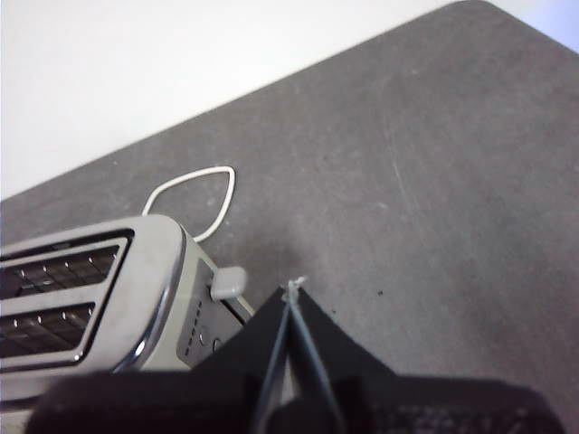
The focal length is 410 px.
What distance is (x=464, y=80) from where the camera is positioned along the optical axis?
23.43 inches

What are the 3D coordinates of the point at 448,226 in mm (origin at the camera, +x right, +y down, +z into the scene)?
(165, 12, 446)

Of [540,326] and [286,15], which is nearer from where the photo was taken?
[540,326]

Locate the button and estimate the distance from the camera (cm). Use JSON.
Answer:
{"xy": [202, 340], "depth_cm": 30.5}

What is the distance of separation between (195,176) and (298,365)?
593 mm

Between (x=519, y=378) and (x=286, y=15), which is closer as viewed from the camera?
(x=519, y=378)

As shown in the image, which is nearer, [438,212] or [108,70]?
[438,212]

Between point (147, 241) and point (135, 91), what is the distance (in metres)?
0.535

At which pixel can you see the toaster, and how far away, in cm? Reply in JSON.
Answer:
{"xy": [82, 299], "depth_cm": 29.7}

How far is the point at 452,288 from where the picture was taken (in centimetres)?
39.9

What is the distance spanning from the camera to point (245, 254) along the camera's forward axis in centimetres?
52.3

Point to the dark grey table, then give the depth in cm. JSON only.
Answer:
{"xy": [425, 181], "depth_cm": 49.8}

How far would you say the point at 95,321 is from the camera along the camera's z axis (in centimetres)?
28.0

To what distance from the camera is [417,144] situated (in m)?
0.543

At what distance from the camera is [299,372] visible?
11.0cm

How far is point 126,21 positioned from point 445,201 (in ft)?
1.897

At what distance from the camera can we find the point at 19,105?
0.729 m

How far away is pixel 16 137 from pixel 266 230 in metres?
0.565

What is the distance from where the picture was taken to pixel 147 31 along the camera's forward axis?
2.255ft

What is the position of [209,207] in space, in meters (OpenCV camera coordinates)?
(-0.130, -0.012, 0.607)
